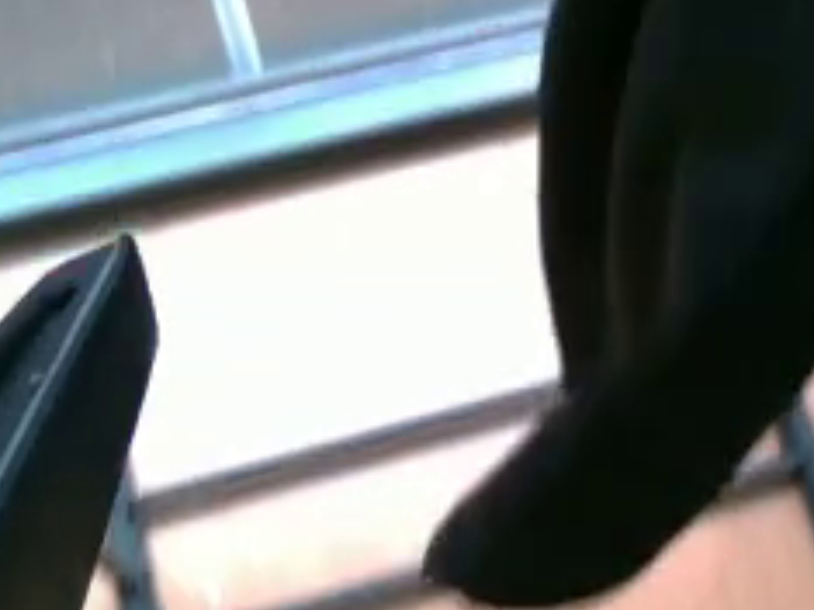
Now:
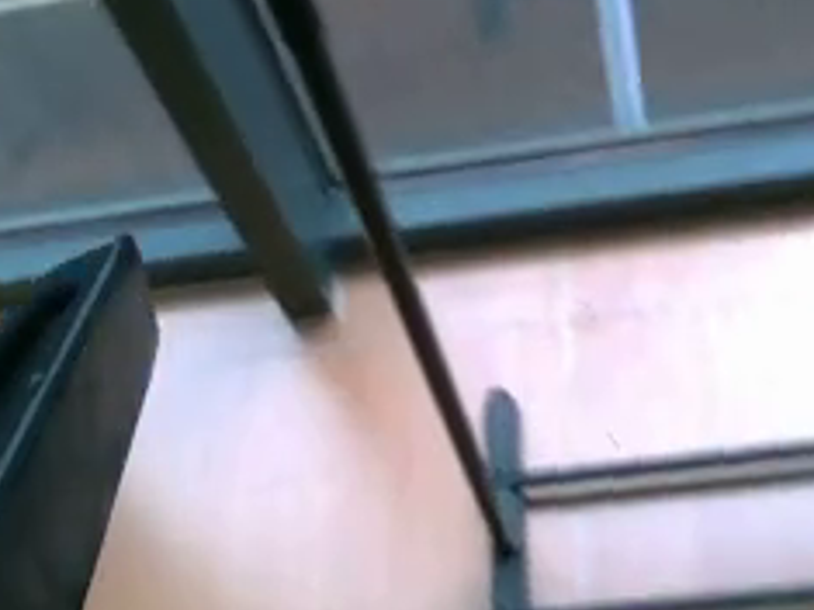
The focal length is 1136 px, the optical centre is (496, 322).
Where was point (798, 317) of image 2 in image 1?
[397, 291]
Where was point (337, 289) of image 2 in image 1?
out of view
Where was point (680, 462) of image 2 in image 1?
[298, 461]
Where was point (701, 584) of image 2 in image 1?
[333, 578]
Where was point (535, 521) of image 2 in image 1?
[156, 542]
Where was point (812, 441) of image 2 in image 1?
[423, 420]
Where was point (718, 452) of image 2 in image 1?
[334, 445]
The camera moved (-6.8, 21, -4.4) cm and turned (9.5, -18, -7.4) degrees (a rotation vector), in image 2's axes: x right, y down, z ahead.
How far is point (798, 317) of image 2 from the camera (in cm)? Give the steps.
Match in image 1: (397, 291)
Lens distortion: small
Without the rotation = (397, 291) rotated by (-9.5, 18, 7.4) degrees = (752, 494)
Parallax in y = 494 − 317 = 177 px
Pixels from centre = 494 − 322 = 172 px
Depth = (focal length × move down − pixels from centre × move ahead) / parallax = (1136 × 21 − 172 × (-4.4)) / 177 = (23856 − (-756.8)) / 177 = 24612.8 / 177 = 139.1 cm
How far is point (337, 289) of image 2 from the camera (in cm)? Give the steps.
Match in image 1: out of view, so can't triangulate
Depth by eye ≈ 162.3 cm
